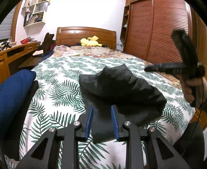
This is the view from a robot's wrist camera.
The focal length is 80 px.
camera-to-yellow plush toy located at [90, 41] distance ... 1.605 metres
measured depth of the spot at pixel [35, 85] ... 0.270 metres
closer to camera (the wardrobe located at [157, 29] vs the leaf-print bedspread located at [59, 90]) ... the leaf-print bedspread
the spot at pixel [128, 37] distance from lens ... 1.629 metres
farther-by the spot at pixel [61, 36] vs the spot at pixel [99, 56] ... 0.299 metres
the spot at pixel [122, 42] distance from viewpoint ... 2.023 metres
